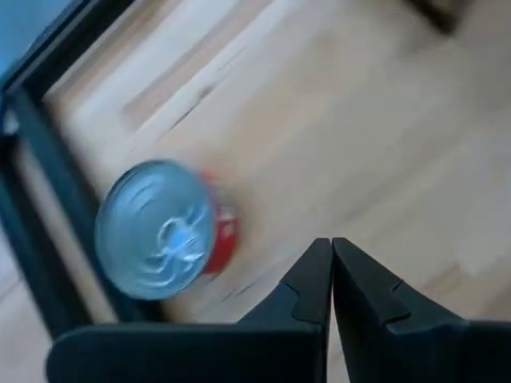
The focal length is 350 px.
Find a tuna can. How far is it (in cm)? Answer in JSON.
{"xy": [165, 234], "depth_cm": 21.1}
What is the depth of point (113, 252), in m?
0.22
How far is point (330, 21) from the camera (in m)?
0.23
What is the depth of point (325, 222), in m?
0.22
